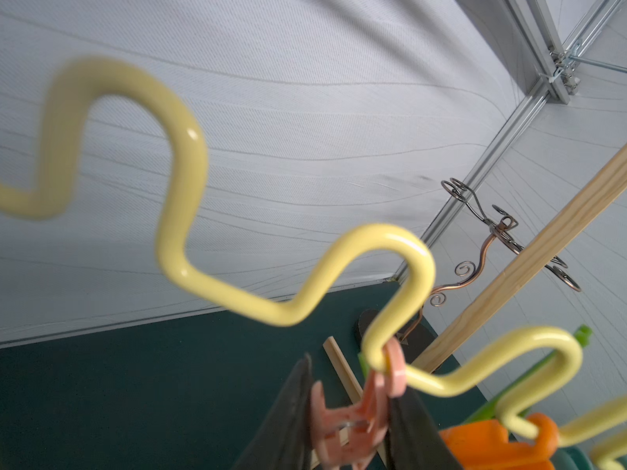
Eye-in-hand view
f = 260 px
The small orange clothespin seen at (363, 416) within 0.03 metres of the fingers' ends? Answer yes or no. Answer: yes
